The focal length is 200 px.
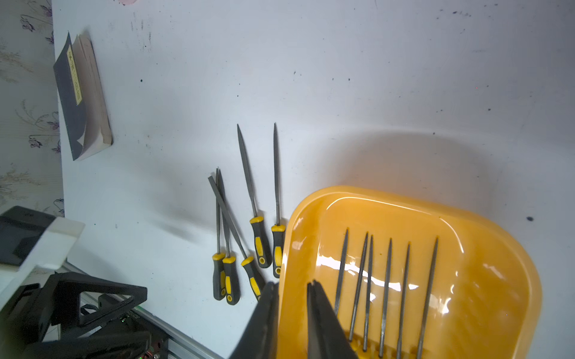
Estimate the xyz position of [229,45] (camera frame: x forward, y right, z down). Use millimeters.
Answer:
(259, -75, -159)

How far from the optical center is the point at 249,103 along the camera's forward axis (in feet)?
0.837

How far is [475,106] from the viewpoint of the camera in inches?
6.84

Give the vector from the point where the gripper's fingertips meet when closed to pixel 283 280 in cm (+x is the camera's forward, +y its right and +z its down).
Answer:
(9.0, -0.6, 3.7)

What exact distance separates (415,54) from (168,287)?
462 mm

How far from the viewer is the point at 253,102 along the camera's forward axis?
25.3 centimetres

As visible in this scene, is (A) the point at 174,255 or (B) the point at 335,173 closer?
(B) the point at 335,173

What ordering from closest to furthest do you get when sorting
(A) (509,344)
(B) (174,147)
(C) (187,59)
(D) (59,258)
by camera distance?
1. (A) (509,344)
2. (D) (59,258)
3. (C) (187,59)
4. (B) (174,147)

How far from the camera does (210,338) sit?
322 millimetres

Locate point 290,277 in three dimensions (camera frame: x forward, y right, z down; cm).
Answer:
(19.5, 0.2, 8.9)

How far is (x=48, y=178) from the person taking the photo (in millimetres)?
478

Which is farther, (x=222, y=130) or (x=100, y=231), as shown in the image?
(x=100, y=231)

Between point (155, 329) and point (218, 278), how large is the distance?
210 millimetres

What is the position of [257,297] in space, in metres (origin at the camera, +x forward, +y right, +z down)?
(0.262, -0.040, 0.145)

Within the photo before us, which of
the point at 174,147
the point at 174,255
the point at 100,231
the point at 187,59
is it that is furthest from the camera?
the point at 100,231

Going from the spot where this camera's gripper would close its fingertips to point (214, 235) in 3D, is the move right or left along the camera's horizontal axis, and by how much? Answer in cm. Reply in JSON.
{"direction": "left", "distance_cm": 11.0}

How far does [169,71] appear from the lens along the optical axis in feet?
0.990

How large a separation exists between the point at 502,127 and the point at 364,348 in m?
0.239

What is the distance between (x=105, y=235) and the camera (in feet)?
1.345

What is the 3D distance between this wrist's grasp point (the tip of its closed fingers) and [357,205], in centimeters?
14.2

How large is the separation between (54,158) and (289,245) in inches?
25.34

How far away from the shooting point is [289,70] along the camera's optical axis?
0.232 meters

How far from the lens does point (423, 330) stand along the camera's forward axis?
7.80 inches

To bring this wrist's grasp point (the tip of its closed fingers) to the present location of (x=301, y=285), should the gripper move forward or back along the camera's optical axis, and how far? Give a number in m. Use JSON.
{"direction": "forward", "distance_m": 0.128}

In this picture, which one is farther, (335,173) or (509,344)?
(335,173)

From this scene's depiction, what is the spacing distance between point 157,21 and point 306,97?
0.871ft

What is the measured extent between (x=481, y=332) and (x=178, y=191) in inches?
14.77
